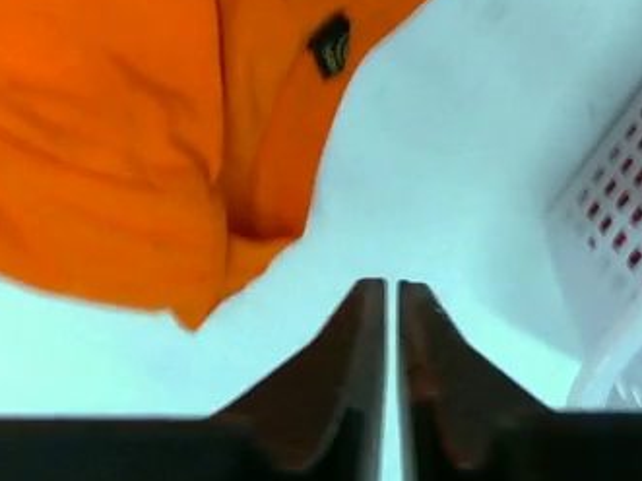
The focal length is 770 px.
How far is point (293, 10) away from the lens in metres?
0.241

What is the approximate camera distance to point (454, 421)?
0.078 meters

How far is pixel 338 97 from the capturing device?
267mm

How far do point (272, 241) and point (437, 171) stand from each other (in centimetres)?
7.1

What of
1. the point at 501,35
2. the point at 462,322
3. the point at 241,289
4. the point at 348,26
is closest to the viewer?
the point at 348,26

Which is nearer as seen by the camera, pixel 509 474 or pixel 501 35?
pixel 509 474

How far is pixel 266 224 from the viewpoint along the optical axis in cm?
28.3

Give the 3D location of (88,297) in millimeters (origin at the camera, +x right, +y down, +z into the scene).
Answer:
(-80, 19, 274)

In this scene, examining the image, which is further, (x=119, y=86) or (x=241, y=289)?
(x=241, y=289)

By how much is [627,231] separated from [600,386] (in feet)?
0.185

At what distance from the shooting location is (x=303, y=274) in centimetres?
31.1

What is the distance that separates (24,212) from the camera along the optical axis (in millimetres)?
255

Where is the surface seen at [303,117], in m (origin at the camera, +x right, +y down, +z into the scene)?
(-0.006, -0.043, 0.266)

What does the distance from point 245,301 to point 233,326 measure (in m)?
0.013

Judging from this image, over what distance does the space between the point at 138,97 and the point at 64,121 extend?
0.024 metres

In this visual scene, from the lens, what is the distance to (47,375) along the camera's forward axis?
0.308 m

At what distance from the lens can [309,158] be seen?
27.5 centimetres

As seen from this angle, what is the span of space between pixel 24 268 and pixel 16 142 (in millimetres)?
44

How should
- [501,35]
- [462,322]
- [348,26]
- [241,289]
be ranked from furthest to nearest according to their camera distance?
[462,322] > [241,289] > [501,35] > [348,26]

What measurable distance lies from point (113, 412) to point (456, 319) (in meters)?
0.150

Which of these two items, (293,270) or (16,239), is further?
(293,270)

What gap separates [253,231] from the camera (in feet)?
0.931

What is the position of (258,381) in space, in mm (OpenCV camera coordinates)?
(-7, 17, 94)
